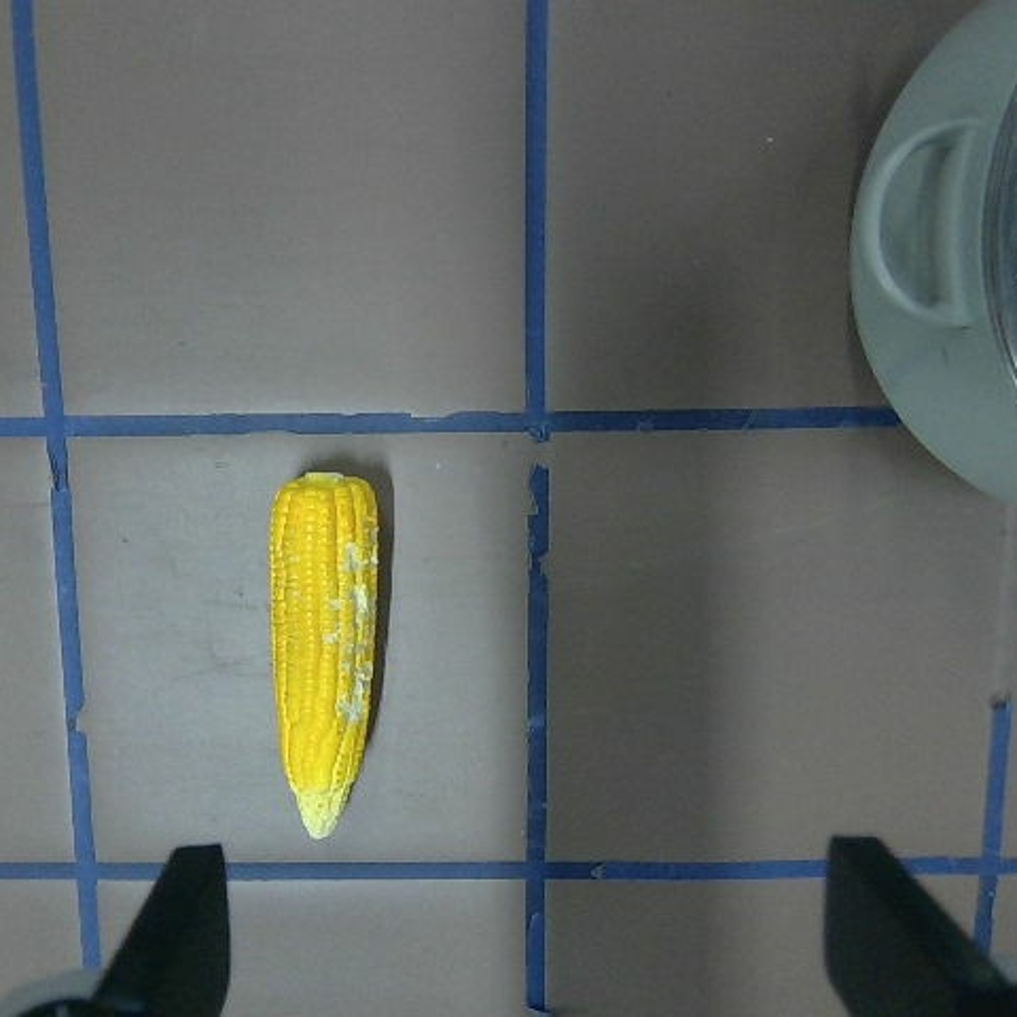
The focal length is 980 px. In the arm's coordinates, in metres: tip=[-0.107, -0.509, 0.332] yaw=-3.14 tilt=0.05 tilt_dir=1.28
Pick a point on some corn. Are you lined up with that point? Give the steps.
Corn: at (325, 520)
Going straight down, the gripper lands at: (477, 522)
Gap right in the image ~ -0.071 m
Gap up in the image ~ 0.008 m
Image right, in the arm's axes = (cos(yaw), sin(yaw)) = (cos(-3.14), sin(-3.14)) = (-1.000, -0.002)
Image up, in the arm's axes = (-sin(yaw), cos(yaw)) = (0.002, -1.000)
Move = gap right * image right + gap up * image up = -0.071 * (-1.000, -0.002) + 0.008 * (0.002, -1.000) = (0.071, -0.008) m
Target = tip + move = (-0.107, -0.509) + (0.071, -0.008) = (-0.036, -0.517) m
Length of the move = sqrt(0.071**2 + (-0.008)**2) = 0.071 m
Lined up (within 0.02 m)? 0.071 >= 0.02, so no
